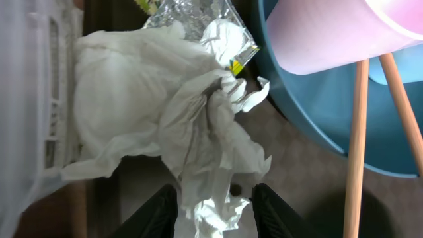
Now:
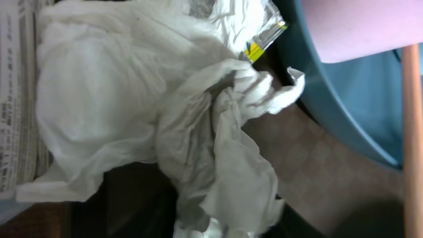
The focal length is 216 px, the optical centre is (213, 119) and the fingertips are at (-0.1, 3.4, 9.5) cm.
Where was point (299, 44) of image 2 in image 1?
[268, 61]
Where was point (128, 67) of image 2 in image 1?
[138, 79]
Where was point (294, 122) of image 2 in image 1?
[273, 123]
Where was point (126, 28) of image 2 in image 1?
[137, 51]
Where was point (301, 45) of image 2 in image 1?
[269, 62]
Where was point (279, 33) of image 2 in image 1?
[253, 53]
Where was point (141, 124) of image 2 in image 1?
[147, 122]
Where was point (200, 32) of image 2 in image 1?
[193, 52]
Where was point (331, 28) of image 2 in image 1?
[295, 48]
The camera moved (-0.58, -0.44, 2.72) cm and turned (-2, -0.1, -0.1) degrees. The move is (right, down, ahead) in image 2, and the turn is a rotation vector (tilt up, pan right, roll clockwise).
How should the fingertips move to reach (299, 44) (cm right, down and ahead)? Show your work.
In image 1: (268, 61)
Lens distortion: small
Without the rotation = (268, 61) rotated by (2, 0.1, 0.1) degrees = (269, 53)
Disparity in x = 269 − 299 = -30 px
Pixels from centre = 269 − 213 = 56 px
Depth = (focal length × move right − pixels from centre × move ahead) ÷ disparity = (216 × (-0.58) − 56 × 2.72) ÷ (-30) = (-125.28 − 152.32) ÷ (-30) = -277.6 ÷ (-30) = 9.3 cm
Right of the camera = (x − centre x) × depth ÷ focal length = (299 − 213) × 9.3 ÷ 216 = 3.7 cm
Down from the camera = (y − centre y) × depth ÷ focal length = (44 − 119) × 9.3 ÷ 216 = -3.2 cm
Offset = (right, down, depth) − fingertips = (3.7, -3.2, 9.3) − (-0.1, 3.4, 9.5) = (3.8, -6.6, -0.2) cm
Between the fingers? no
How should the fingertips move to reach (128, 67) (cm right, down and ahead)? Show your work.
In image 1: (138, 79)
Lens distortion: small
Without the rotation = (138, 79) rotated by (2, 0.1, 0.1) degrees = (138, 71)
Disparity in x = 138 − 128 = 10 px
Pixels from centre = 138 − 213 = -75 px
Depth = (focal length × move right − pixels from centre × move ahead) ÷ disparity = (216 × (-0.58) − (-75) × 2.72) ÷ 10 = (-125.28 − (-204)) ÷ 10 = 78.72 ÷ 10 = 7.9 cm
Right of the camera = (x − centre x) × depth ÷ focal length = (128 − 213) × 7.9 ÷ 216 = -3.1 cm
Down from the camera = (y − centre y) × depth ÷ focal length = (67 − 119) × 7.9 ÷ 216 = -1.9 cm
Offset = (right, down, depth) − fingertips = (-3.1, -1.9, 7.9) − (-0.1, 3.4, 9.5) = (-3.0, -5.3, -1.6) cm
Between the fingers? no
